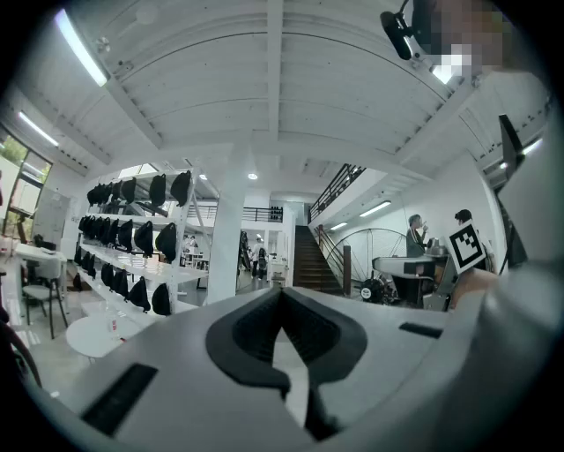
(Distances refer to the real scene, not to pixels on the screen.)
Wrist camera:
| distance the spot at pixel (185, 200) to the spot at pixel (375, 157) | 8.2 feet. |
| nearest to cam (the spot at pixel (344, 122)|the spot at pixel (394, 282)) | The spot at pixel (394, 282). |
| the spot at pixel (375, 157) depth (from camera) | 5.5 feet. |
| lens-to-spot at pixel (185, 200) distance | 2.7 feet. |
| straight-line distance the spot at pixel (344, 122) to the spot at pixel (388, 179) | 4.6 feet. |
